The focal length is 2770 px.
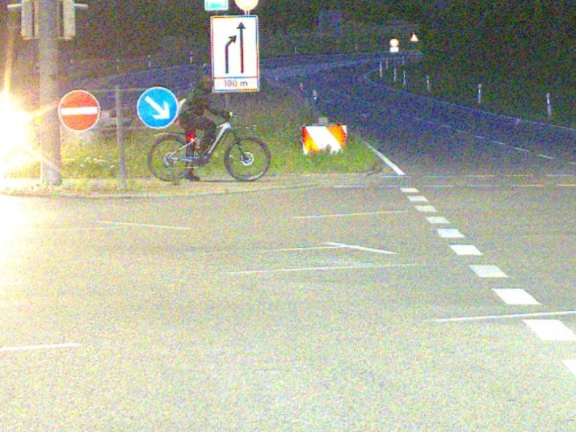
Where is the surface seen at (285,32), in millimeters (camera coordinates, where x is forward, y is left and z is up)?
(72503, 59, 4785)

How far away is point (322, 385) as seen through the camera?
14.6 meters

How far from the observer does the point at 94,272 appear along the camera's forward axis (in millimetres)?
23772

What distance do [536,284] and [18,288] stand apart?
163 inches

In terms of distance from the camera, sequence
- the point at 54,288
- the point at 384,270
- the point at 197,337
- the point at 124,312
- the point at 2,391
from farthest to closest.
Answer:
the point at 384,270 → the point at 54,288 → the point at 124,312 → the point at 197,337 → the point at 2,391

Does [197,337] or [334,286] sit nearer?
[197,337]

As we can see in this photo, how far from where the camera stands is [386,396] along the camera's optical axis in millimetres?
14009

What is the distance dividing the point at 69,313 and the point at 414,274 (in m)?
4.78

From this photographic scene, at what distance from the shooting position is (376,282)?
22.3 meters

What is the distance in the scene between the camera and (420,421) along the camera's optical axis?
12768 mm

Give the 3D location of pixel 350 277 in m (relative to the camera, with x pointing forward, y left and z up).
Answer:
(22.88, -0.52, -0.51)

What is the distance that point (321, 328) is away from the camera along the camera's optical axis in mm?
18100

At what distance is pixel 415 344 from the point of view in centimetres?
1686

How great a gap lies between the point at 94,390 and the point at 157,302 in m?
5.98

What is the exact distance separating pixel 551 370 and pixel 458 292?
571cm

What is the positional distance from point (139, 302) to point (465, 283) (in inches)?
130

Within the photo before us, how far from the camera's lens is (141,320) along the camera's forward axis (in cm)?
1870

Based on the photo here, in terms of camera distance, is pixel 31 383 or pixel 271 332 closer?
pixel 31 383

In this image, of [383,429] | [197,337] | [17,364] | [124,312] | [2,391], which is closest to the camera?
[383,429]

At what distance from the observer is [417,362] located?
15.8 meters

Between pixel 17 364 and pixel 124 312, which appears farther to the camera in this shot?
pixel 124 312

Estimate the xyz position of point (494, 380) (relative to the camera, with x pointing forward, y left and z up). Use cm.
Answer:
(1478, -110, -87)

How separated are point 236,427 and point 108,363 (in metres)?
3.17
